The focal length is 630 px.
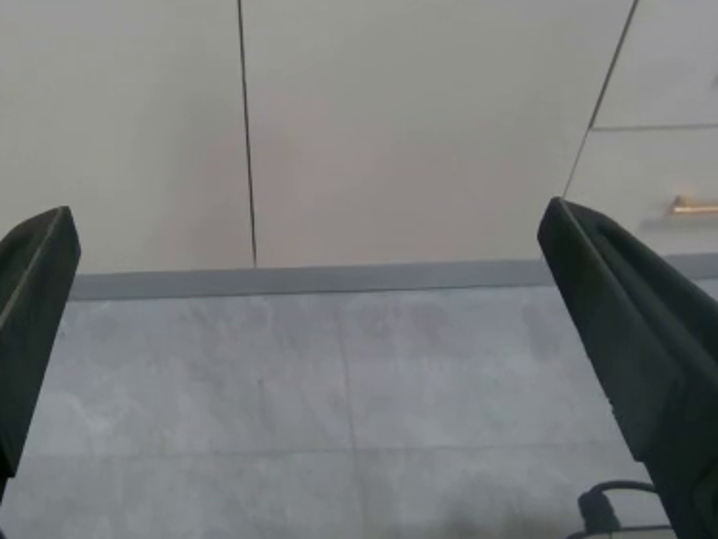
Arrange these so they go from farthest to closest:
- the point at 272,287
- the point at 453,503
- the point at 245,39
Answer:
the point at 272,287 → the point at 453,503 → the point at 245,39

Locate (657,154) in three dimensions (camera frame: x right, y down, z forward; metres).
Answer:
(0.386, -0.152, 0.874)

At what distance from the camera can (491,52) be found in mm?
726

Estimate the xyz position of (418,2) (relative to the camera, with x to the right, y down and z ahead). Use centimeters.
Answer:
(6.1, -28.5, 67.0)

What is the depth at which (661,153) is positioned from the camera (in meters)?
0.872

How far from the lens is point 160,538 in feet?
2.436

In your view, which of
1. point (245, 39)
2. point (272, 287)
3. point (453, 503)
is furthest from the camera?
point (272, 287)

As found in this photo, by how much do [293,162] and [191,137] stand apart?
0.441ft

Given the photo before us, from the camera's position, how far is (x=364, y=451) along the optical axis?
2.811 ft

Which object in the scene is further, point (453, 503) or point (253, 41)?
point (453, 503)

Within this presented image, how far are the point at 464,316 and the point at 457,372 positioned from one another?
0.113 meters

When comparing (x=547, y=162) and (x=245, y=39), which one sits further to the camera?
(x=547, y=162)

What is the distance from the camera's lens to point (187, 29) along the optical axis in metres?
0.646

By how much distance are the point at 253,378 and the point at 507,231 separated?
431 mm

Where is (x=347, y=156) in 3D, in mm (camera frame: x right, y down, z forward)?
(-18, -145, 804)

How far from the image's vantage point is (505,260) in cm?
98.9

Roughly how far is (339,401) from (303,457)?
0.343 ft

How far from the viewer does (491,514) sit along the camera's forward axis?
2.677ft

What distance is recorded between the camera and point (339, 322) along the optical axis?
102.0cm

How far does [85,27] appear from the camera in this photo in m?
0.624

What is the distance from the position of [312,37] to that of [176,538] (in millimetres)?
615

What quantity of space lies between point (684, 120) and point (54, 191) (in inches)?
31.96
